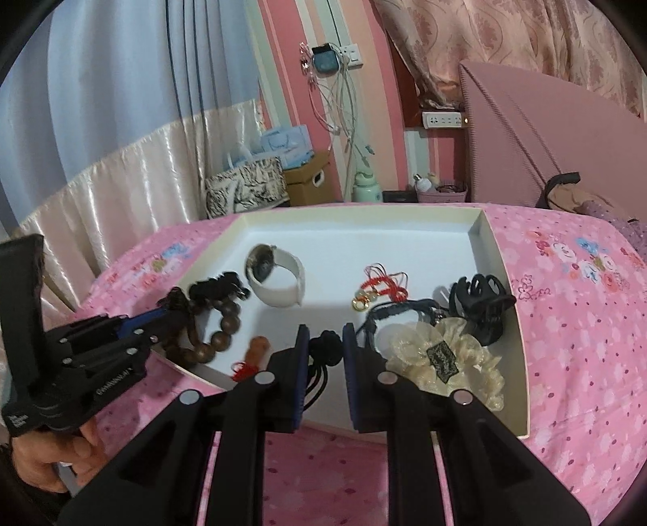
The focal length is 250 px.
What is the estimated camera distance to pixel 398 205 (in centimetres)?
27.7

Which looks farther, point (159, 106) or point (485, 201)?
point (485, 201)

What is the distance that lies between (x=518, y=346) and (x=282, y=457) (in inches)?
6.74

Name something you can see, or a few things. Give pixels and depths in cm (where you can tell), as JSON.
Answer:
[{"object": "black knotted cord", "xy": [325, 345]}, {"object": "watch", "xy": [274, 274], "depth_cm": 27.6}, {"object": "bead bracelet", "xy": [218, 328]}, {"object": "cream scrunchie", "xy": [445, 360], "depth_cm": 13.3}, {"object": "red string charm", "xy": [380, 283]}, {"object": "orange pendant", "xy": [258, 348], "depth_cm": 19.7}]

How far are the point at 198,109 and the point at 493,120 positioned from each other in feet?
2.988

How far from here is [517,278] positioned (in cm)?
18.5

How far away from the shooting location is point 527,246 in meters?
0.208

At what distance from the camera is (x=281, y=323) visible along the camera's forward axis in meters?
0.221

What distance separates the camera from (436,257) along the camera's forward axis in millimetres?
240

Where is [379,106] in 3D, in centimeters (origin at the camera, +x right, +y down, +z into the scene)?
(20.3, -58.5, 76.3)

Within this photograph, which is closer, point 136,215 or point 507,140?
point 136,215

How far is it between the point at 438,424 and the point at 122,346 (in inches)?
6.48

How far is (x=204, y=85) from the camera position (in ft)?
1.795

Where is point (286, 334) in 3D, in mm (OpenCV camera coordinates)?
(-33, 60, 211)

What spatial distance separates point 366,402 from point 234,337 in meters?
0.178

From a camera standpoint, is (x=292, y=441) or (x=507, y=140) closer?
(x=292, y=441)

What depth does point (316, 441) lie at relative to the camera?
134 mm

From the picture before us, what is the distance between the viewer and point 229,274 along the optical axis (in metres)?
0.258
